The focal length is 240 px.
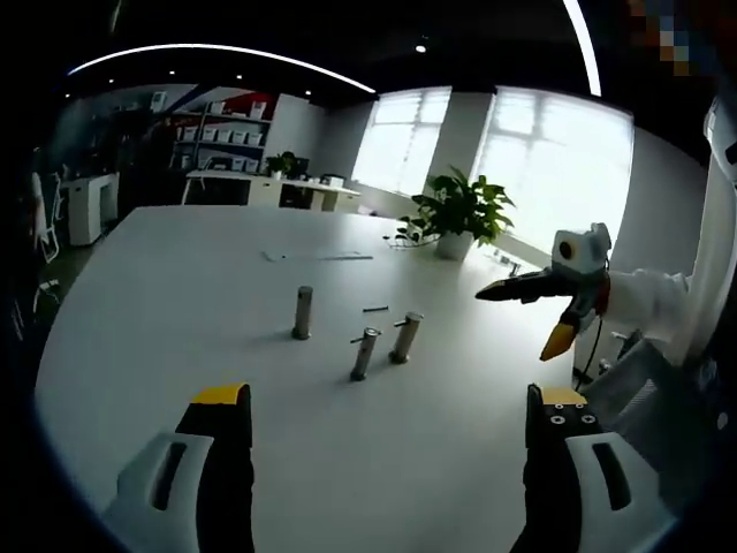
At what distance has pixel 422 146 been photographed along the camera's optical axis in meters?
3.097

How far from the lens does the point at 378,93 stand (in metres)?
3.555

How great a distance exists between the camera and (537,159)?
1.968 meters

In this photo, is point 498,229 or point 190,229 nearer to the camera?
point 190,229

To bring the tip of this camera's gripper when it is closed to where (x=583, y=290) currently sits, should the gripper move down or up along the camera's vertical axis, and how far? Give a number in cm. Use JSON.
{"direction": "up", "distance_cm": 4.6}

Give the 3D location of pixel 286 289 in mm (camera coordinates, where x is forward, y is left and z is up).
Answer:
(388, 164, -14)

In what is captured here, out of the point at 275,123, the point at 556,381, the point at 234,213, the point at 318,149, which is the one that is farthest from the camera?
the point at 318,149

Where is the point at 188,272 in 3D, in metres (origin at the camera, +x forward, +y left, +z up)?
(0.328, 0.345, 0.016)

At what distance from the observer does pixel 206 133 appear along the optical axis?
10.019ft

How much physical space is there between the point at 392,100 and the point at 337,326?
4461 millimetres

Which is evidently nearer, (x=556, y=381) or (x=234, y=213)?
(x=556, y=381)

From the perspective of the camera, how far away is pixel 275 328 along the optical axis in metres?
0.291

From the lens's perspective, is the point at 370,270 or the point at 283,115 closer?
the point at 370,270

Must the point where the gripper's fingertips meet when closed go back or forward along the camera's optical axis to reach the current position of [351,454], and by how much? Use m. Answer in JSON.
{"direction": "forward", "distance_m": 0.053}

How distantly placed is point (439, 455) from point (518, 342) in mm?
344

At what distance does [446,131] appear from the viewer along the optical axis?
2.629m

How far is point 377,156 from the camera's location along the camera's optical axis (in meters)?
3.754

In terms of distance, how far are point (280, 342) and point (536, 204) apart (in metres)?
2.620

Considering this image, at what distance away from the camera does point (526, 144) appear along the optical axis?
201.4cm

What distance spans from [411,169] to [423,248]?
8.946 feet

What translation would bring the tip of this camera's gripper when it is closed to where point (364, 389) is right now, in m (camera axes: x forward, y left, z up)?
(0.129, 0.024, -0.058)

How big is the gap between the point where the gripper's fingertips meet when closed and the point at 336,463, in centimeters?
10.7

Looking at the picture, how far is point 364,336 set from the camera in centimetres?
23.7

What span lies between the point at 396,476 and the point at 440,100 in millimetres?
3884

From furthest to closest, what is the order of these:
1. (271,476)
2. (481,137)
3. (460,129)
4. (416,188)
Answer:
1. (416,188)
2. (460,129)
3. (481,137)
4. (271,476)

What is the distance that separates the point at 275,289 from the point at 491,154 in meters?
2.831

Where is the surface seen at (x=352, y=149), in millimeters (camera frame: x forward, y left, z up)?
(4142, 587, 2514)
